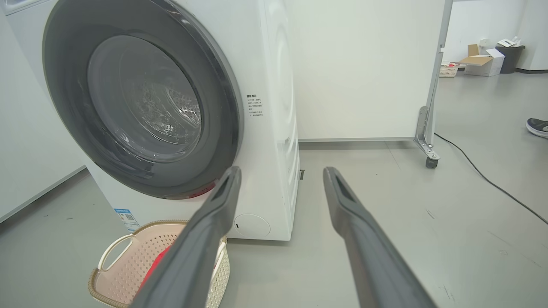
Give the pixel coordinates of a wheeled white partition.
(428, 145)
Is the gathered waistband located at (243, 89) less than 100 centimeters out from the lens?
Not found
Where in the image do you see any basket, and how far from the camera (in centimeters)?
(124, 265), 54.8 centimeters
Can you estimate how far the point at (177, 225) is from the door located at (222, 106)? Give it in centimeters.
40.2 centimeters
